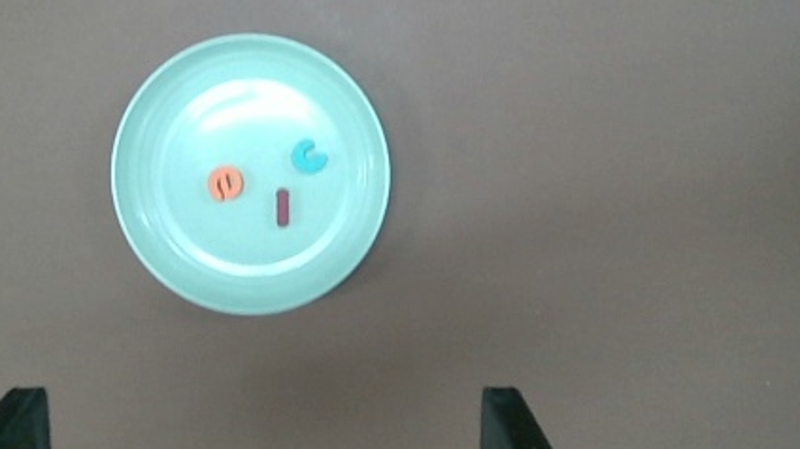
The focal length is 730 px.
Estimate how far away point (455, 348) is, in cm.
53.6
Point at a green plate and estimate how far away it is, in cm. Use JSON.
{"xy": [251, 165], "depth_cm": 53.6}
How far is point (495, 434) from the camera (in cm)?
13.5
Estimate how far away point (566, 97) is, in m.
0.54
